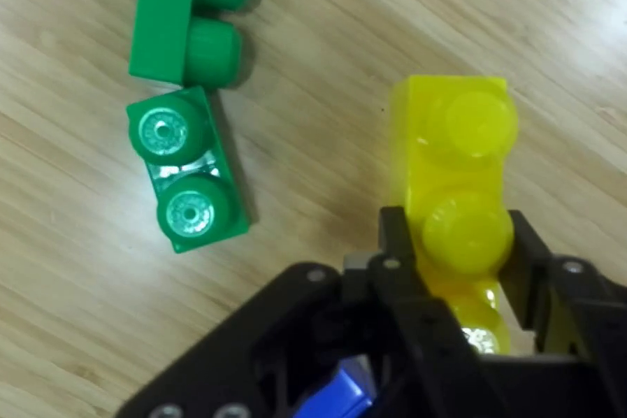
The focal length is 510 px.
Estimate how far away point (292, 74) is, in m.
0.227
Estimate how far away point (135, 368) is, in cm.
22.8
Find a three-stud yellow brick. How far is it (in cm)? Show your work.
Position in the image: (460, 167)
Edge pixels: (405, 211), (507, 214)
Size in pixels = √((507 - 405)² + (214 - 211)²) = 102 px
Actual size ≈ 3.1 cm
Depth = focal length × actual size / size in pixels = 510 × 3.1 / 102 = 15.5 cm
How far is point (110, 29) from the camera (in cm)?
21.5
